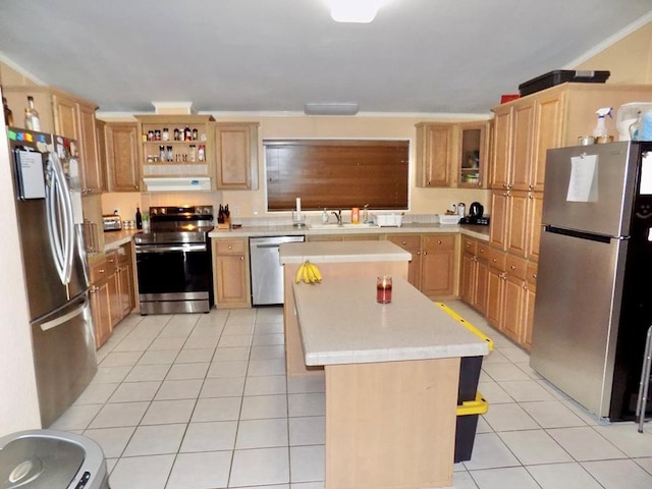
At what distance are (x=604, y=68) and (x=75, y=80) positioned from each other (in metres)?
4.92

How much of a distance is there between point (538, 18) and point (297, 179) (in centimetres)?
305

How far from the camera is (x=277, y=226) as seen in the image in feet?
16.7

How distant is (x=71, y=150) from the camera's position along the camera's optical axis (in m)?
2.82

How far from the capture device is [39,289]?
2322 millimetres

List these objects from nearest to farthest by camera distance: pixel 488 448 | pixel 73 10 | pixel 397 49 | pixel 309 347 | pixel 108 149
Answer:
pixel 309 347 → pixel 488 448 → pixel 73 10 → pixel 397 49 → pixel 108 149

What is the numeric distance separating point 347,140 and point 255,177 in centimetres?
130

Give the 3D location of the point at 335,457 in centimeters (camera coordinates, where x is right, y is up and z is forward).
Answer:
(4, -91, 172)

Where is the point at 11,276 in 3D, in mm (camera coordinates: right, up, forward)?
(-1529, -156, 1958)

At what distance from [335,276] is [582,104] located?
214cm

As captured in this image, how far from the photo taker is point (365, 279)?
2.50 m

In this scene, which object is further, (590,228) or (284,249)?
(284,249)

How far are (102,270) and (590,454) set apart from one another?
3857 millimetres

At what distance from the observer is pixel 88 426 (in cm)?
245

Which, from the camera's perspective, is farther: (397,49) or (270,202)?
(270,202)

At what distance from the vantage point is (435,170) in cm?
515

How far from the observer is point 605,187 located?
231 cm

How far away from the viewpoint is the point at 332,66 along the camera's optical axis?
372 centimetres

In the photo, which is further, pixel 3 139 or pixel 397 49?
pixel 397 49

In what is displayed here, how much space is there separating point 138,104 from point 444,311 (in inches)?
168

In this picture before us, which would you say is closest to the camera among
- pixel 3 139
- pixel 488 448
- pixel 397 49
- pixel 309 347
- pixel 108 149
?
pixel 309 347

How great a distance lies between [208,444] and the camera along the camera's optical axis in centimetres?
225

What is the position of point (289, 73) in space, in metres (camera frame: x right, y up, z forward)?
(-0.35, 1.63, 3.85)
